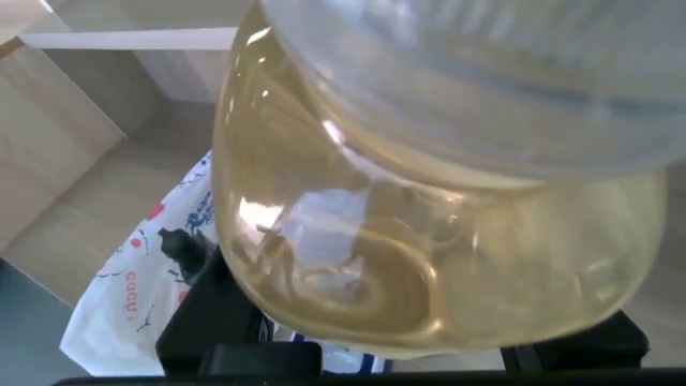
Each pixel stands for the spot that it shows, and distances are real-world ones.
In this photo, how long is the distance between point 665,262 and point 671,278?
1.8cm

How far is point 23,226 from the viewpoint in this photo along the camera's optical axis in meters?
0.69

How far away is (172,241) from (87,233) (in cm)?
36.0

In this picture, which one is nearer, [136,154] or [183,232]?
[183,232]

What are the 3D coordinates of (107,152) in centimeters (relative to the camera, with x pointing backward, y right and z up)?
(-79.0, -53.4, 8.7)

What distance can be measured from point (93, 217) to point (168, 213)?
352 mm

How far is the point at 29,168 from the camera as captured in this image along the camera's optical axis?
685mm

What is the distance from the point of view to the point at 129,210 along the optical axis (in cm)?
65.8

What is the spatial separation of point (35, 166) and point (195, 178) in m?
0.48

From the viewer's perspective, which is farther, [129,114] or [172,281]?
[129,114]

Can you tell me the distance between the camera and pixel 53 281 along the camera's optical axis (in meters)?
0.58

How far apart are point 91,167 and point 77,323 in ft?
1.67

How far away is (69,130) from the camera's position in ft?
2.36

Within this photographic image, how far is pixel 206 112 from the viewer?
0.80 metres

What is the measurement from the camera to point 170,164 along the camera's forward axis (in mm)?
698

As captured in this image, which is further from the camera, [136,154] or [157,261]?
[136,154]

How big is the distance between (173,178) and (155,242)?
26.7 cm

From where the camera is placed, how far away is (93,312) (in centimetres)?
39.7

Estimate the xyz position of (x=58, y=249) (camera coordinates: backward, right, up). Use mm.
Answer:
(-632, -519, -107)

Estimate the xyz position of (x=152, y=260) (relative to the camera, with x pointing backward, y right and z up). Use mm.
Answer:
(-434, -237, -86)

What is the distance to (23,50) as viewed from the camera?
0.64m
